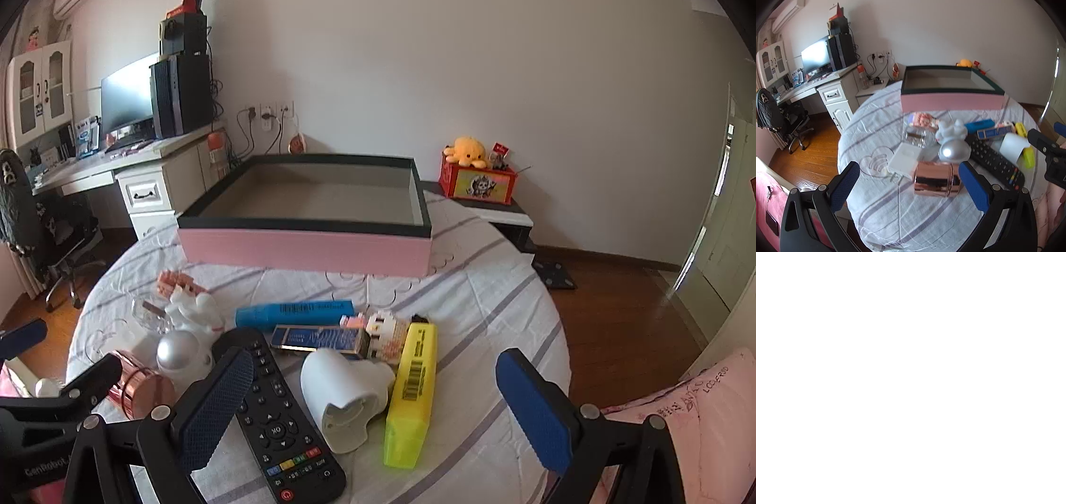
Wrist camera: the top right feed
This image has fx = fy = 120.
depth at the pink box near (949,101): 27 cm
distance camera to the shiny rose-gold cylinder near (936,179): 12 cm
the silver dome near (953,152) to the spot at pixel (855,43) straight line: 152 cm
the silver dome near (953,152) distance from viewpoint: 15 cm
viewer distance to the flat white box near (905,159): 17 cm
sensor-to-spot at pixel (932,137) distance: 20 cm
